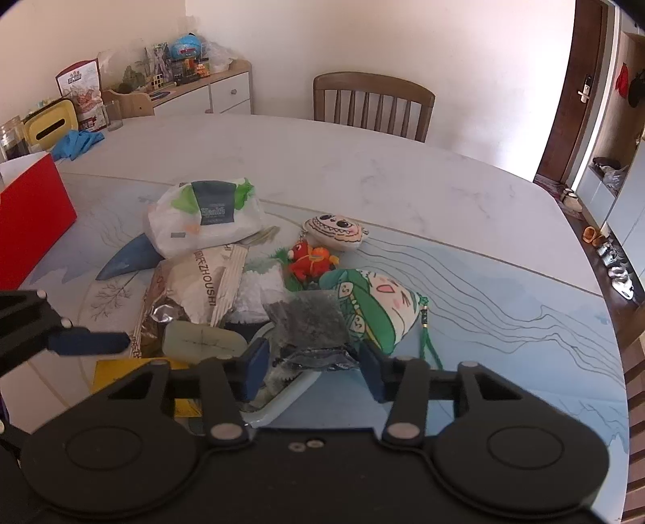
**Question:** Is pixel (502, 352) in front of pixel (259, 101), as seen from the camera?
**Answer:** yes

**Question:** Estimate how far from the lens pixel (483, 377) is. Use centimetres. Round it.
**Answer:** 8

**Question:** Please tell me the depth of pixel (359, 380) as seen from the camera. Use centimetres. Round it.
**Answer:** 19

